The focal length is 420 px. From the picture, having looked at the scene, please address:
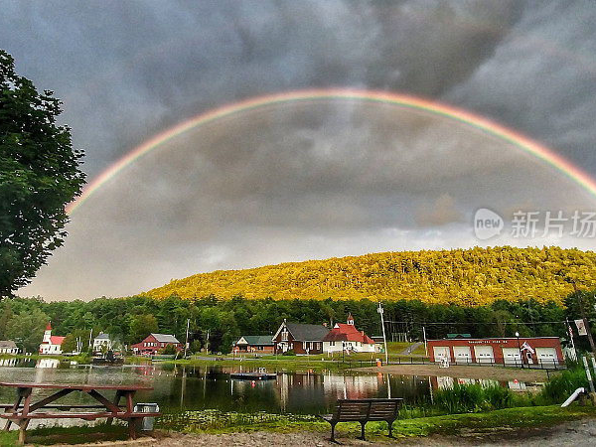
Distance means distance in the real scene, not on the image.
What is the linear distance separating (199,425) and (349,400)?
631cm

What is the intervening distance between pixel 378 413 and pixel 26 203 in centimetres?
1053

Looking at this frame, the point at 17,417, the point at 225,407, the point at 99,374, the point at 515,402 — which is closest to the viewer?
the point at 17,417

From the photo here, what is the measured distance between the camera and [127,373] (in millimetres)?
51222

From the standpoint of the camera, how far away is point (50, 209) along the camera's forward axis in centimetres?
1151

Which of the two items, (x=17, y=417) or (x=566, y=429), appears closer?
(x=17, y=417)

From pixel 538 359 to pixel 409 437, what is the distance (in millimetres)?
58470

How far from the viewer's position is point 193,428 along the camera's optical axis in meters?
12.6

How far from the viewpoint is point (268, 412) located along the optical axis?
19025mm

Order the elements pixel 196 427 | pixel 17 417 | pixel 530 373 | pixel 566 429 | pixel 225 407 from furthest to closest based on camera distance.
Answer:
pixel 530 373 > pixel 225 407 > pixel 196 427 > pixel 566 429 > pixel 17 417

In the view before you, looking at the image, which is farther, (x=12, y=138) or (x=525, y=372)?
(x=525, y=372)

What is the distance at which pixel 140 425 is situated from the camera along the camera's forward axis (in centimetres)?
1094

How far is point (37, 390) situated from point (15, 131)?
24.3m

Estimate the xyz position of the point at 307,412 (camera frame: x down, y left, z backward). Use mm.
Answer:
(8784, -435, -19311)

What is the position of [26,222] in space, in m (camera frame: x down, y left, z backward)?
(-0.04, 7.49, -11.45)

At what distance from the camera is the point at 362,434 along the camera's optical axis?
10104 mm

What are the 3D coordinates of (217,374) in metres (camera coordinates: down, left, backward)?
(18.10, 9.67, -49.66)

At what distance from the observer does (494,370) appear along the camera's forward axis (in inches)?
1828

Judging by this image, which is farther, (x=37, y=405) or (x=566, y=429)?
(x=566, y=429)

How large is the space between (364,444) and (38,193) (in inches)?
412

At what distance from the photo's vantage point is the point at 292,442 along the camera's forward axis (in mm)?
9670

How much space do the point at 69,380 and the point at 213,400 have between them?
74.7ft

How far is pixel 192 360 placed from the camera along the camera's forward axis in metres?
78.9
